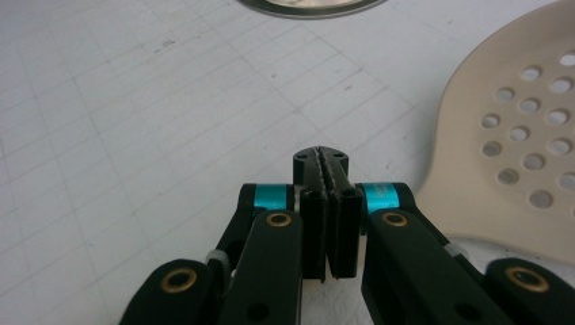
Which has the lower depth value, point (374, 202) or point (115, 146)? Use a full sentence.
Comparing point (374, 202) with point (115, 146), the nearer to the camera is point (374, 202).
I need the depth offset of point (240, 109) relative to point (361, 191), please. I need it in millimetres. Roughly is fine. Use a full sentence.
Along the optical axis, point (240, 109) is offset behind point (361, 191) by 84 mm.
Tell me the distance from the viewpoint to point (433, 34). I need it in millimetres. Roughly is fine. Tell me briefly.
Along the camera's viewing axis, point (433, 34) is 180 mm out.
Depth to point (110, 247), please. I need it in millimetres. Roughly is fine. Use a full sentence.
The distance between the camera and point (110, 247) comes out to 128 mm.
